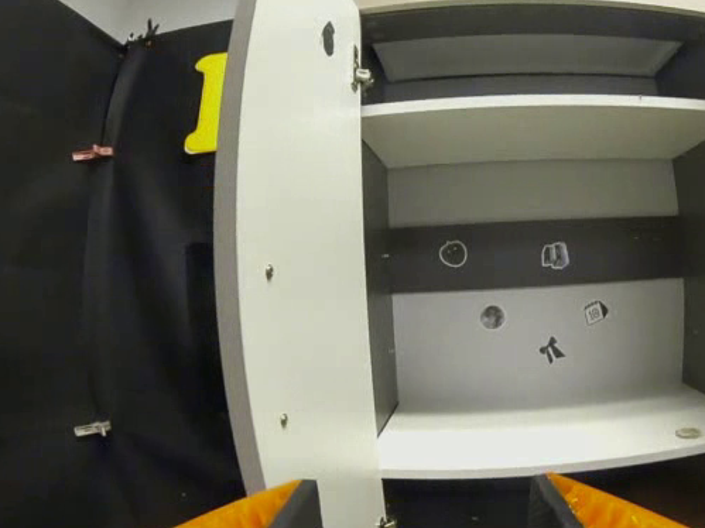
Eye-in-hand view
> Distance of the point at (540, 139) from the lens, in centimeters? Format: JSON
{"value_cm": 56.6}
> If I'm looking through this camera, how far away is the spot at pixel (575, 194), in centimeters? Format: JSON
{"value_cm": 66.1}
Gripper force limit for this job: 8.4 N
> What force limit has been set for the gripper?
8.4 N
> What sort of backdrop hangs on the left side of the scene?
Black fabric held with clips
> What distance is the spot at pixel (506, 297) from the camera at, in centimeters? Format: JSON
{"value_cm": 68.9}
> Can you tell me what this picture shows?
An open, mostly empty white and dark grey cabinet with a few small stickers on its back panel, next to black fabric held by clips, with orange gripper fingers at the bottom edge.
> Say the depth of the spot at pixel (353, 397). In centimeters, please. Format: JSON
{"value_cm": 40.1}
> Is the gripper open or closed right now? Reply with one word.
Open
